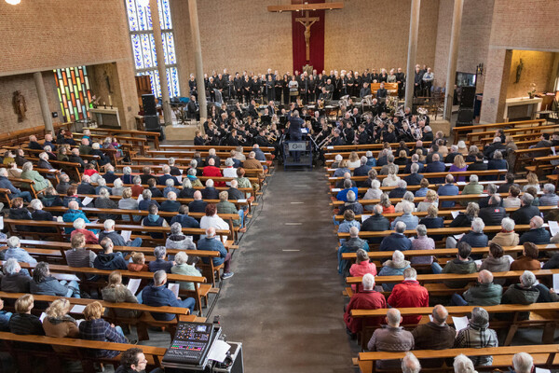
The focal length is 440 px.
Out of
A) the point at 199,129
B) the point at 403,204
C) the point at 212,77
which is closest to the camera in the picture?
the point at 403,204

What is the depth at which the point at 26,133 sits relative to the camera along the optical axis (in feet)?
47.9

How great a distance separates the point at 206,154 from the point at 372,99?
816 cm

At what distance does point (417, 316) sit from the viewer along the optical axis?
4.79m

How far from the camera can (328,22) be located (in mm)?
20578

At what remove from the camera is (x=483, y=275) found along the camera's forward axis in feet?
15.3

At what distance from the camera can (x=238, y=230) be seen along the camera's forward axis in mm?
8062

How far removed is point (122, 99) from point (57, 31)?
11.8 feet

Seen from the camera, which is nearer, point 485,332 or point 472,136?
point 485,332

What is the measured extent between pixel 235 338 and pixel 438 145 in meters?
6.97

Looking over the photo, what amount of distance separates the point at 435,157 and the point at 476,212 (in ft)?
9.65

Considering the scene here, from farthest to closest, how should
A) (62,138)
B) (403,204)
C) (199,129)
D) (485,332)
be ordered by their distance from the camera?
(199,129)
(62,138)
(403,204)
(485,332)

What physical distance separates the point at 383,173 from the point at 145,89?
1356 centimetres

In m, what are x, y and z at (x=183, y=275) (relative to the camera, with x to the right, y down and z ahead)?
(-1.20, 1.11, 5.46)

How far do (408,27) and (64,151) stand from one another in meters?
15.9

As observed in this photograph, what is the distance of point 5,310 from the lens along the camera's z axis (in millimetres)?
5531

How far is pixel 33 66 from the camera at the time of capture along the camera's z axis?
1312cm

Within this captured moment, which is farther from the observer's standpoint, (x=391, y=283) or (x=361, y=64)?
(x=361, y=64)

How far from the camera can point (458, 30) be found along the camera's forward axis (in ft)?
48.0

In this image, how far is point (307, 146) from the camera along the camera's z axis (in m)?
12.2

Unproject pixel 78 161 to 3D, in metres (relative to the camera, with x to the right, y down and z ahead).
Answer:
(-4.95, -0.61, 10.78)

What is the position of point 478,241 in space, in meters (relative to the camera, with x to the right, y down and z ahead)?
(2.65, 0.74, 5.82)

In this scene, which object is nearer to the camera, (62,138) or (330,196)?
(330,196)
